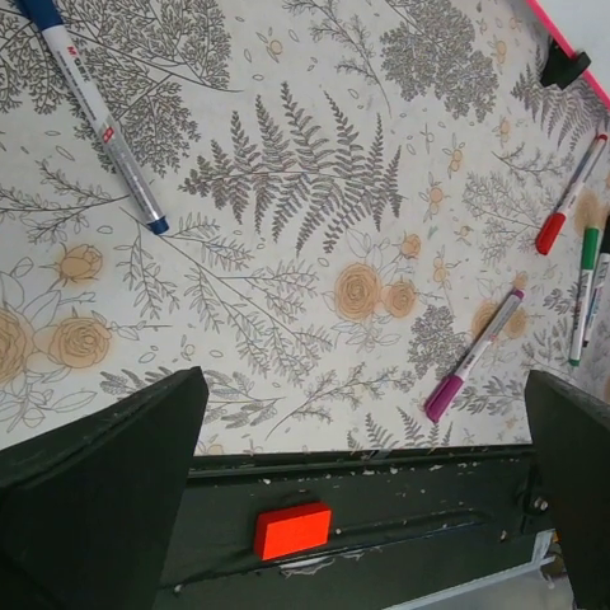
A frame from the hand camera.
Splitting the image down the middle and listing items per half, on which half's list, left or right, does the purple marker at (453, 381) not appear?
A. left B. right

A.

Suppose the purple marker at (453, 381) and the blue-capped marker at (108, 130) were aligned directly in front of the lens, one behind the other. Which would hide the other, the purple marker at (453, 381) or the blue-capped marker at (108, 130)?
A. the blue-capped marker B. the purple marker

A.

Would packing the blue-capped marker at (108, 130) away shrink the tally of items right of the gripper in the camera's view?
A. yes B. no

B.

If the purple marker at (453, 381) and the blue-capped marker at (108, 130) were slid sideways until both sat on one line of sight from the camera, which would block the view of the other, the blue-capped marker at (108, 130) or the purple marker at (453, 381)?
A. the blue-capped marker B. the purple marker

A.

Suppose you stand behind the camera facing the same way. Which shoulder, right or left, is the blue-capped marker at (108, 130) closer to?
A. left B. right

A.

